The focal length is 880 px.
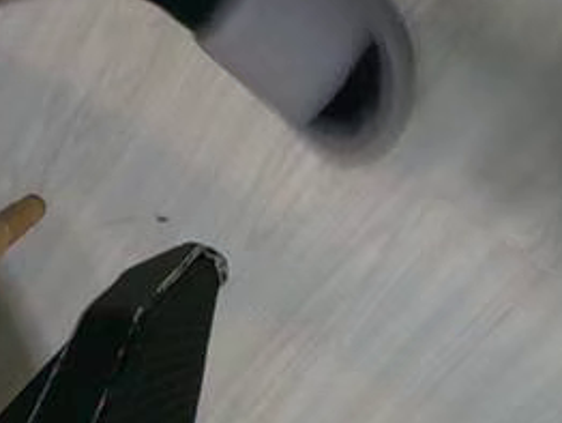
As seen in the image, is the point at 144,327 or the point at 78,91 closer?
the point at 144,327

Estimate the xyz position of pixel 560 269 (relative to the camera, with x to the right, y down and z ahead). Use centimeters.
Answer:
(20.7, 4.4, 63.1)

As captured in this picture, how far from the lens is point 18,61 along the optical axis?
72.2cm

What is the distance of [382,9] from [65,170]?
0.31 metres

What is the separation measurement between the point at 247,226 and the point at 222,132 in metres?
0.08

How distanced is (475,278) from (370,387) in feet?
0.44

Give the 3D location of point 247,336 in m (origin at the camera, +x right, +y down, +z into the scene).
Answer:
(-0.025, 0.102, 0.741)

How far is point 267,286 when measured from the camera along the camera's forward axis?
2.360 ft

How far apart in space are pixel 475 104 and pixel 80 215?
1.132ft

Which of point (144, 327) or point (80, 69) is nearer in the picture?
point (144, 327)

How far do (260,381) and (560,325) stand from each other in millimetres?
255

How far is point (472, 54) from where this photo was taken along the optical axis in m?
0.60

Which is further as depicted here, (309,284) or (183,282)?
(309,284)

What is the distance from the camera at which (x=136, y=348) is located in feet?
0.28

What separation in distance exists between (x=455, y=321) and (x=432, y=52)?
0.21m

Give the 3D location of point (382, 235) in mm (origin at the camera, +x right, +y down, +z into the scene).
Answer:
(79, 18, 671)

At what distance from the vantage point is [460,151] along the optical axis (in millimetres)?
627

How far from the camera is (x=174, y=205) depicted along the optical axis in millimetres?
722

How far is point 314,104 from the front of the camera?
1.901 ft

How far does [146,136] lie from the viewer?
70.9cm

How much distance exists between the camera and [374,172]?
0.66m
